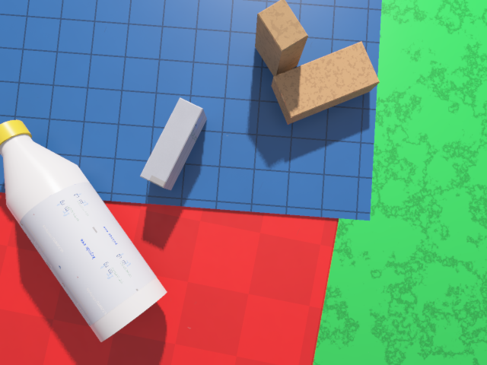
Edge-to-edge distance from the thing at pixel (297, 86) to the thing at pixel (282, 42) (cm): 0.5 cm
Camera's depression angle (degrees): 86 deg
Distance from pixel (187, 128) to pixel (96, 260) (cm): 12.4 cm
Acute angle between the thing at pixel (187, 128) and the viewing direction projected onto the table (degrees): 25 deg
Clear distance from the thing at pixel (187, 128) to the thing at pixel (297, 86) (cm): 6.5 cm
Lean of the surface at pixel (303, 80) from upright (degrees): 90 deg
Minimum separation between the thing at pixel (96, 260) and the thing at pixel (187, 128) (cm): 3.8 cm
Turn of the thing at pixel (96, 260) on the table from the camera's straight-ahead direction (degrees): 38 deg
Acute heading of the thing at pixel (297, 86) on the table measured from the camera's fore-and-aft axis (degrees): 66 deg
